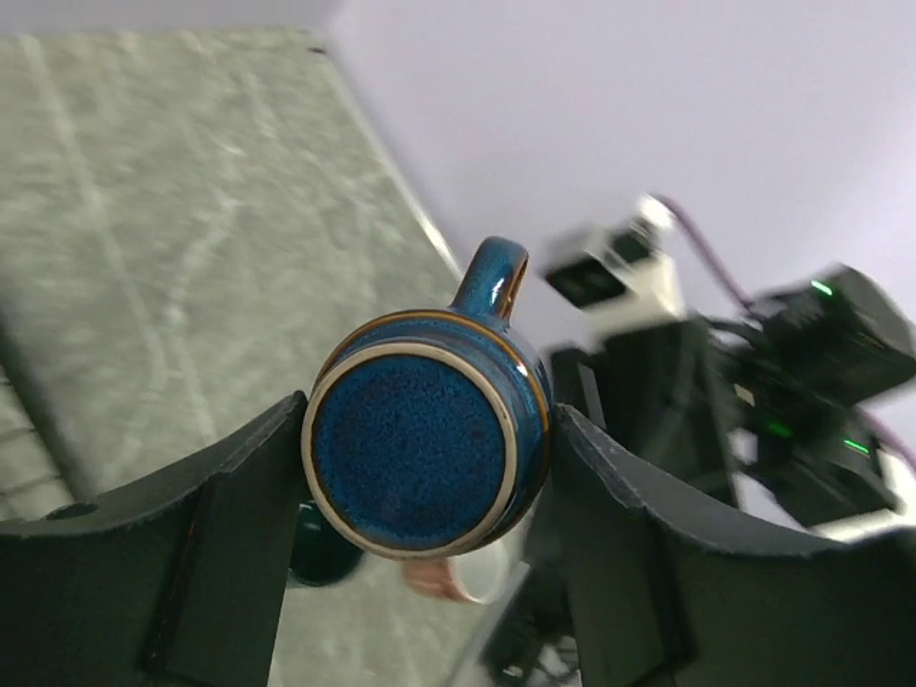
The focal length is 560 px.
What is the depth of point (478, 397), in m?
0.12
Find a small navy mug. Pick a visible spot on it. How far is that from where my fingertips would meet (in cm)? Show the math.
Where the fingertips would meet: pixel (433, 413), depth ≈ 14.9 cm
Small navy mug: pixel (427, 422), depth ≈ 12.1 cm
Ahead = object depth - fingertip depth = 12.1 - 14.9 = -2.8 cm
Right of the fingertips ≈ 0.0 cm
Down from the fingertips ≈ -0.1 cm
Total distance = √(ahead² + right² + down²) = √((-2.8)² + 0.0² + (-0.1)²) = 2.8 cm
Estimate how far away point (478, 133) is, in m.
0.74
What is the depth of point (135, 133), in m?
0.52
